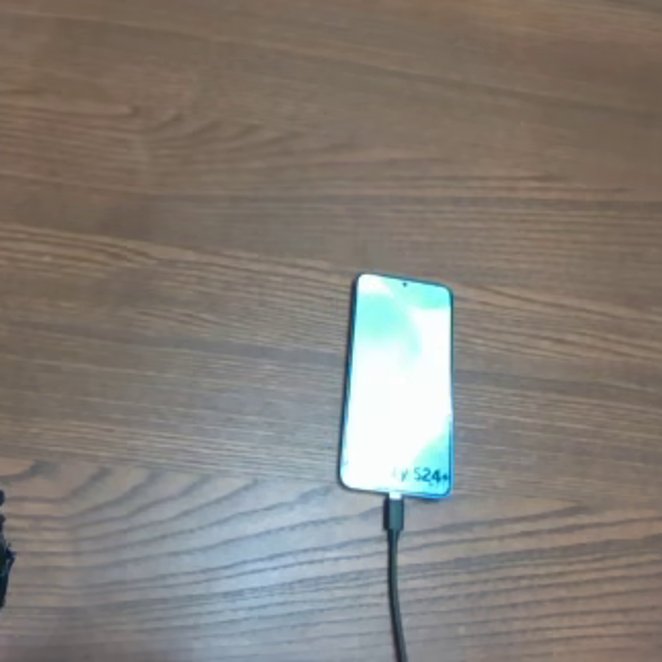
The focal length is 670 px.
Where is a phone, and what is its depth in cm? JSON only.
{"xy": [398, 460], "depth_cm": 44.5}
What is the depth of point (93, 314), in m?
0.452
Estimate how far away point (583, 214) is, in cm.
57.6
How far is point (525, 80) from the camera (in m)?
0.635
